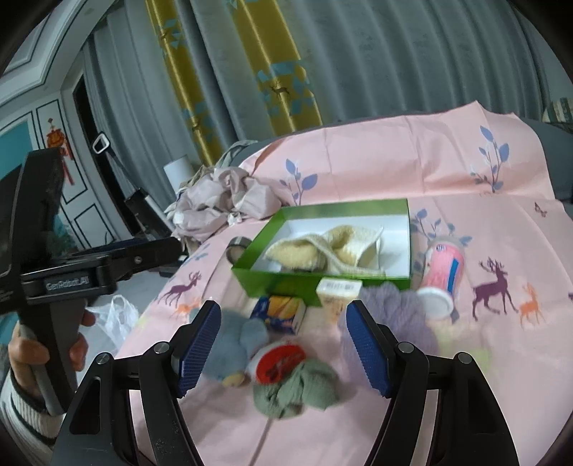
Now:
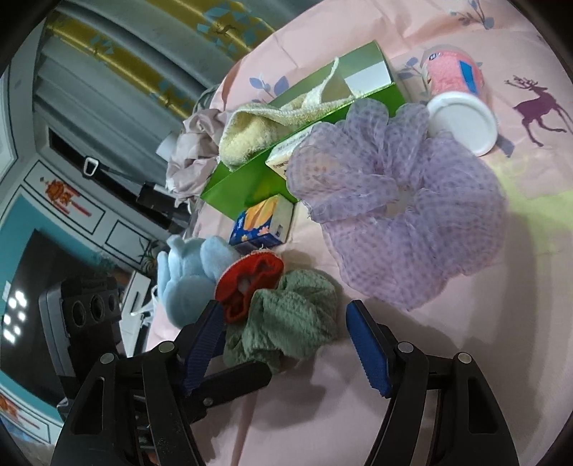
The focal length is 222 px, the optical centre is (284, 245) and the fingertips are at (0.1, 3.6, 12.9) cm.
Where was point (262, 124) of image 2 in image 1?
[315, 251]
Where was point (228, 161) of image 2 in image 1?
[278, 262]
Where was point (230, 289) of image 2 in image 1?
[271, 365]
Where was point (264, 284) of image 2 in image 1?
[292, 364]
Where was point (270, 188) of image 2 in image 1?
[294, 289]
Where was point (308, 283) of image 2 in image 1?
[321, 369]
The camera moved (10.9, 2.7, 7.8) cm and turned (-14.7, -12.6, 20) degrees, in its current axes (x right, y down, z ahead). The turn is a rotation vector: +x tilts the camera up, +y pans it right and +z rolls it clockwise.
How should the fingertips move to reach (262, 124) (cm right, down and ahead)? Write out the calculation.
Match in image 1: (315, 251)
Lens distortion: noticeable, but triangulation still works here
Without the rotation = (315, 251) rotated by (14.7, 12.6, -20) degrees = (358, 171)
Shift in x = 358 - 262 = 96 px
Pixels from centre = 358 - 284 = 74 px
Depth = (focal length * move right - pixels from centre * move ahead) / shift = (222 * 10.9 - 74 * 7.8) / 96 = (2419.8 - 577.2) / 96 = 1842.6 / 96 = 19.2 cm
Right of the camera: about -2.1 cm
Down from the camera: about -11.8 cm
From the fingertips = (right, down, depth) - fingertips = (-2.1, -11.8, 19.2) - (0.1, 3.6, 12.9) = (-2.2, -15.4, 6.3) cm
Between the fingers? no
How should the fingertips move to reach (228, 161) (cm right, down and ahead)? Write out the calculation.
Match in image 1: (278, 262)
Lens distortion: small
Without the rotation = (278, 262) rotated by (14.7, 12.6, -20) degrees = (323, 198)
Shift in x = 323 - 228 = 95 px
Pixels from centre = 323 - 284 = 39 px
Depth = (focal length * move right - pixels from centre * move ahead) / shift = (222 * 10.9 - 39 * 7.8) / 95 = (2419.8 - 304.2) / 95 = 2115.6 / 95 = 22.3 cm
Right of the camera: about -6.1 cm
Down from the camera: about -9.1 cm
From the fingertips = (right, down, depth) - fingertips = (-6.1, -9.1, 22.3) - (0.1, 3.6, 12.9) = (-6.2, -12.7, 9.4) cm
Between the fingers? no
